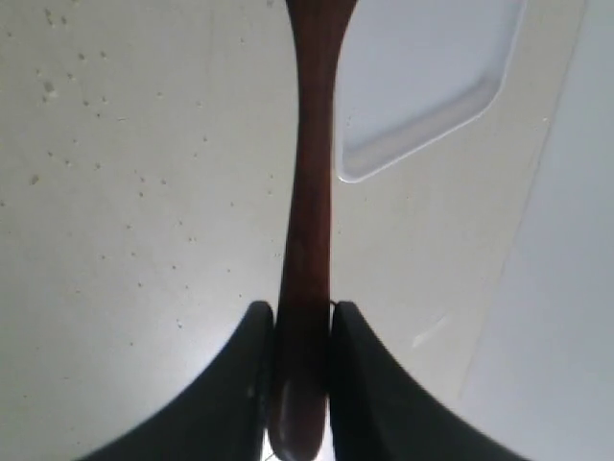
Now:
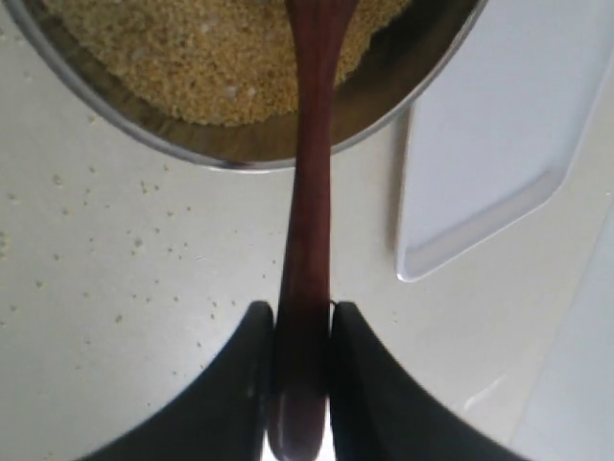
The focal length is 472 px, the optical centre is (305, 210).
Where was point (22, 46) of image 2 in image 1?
out of view
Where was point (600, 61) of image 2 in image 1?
out of view
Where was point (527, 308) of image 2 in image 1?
[469, 241]
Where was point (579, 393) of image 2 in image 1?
[522, 332]
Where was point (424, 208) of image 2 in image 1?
[360, 99]
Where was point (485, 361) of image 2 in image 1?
[431, 295]
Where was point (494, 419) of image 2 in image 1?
[443, 363]
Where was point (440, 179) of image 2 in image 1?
[375, 66]
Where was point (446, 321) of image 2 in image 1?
[390, 240]
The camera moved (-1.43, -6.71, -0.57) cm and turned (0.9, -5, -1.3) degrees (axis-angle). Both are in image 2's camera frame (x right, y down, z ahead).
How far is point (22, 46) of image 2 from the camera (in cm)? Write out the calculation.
In image 1: out of view, so can't triangulate
Depth by eye ≈ 14.3 cm
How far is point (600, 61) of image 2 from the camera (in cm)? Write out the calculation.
In image 1: out of view, so can't triangulate
Depth by eye ≈ 34.5 cm
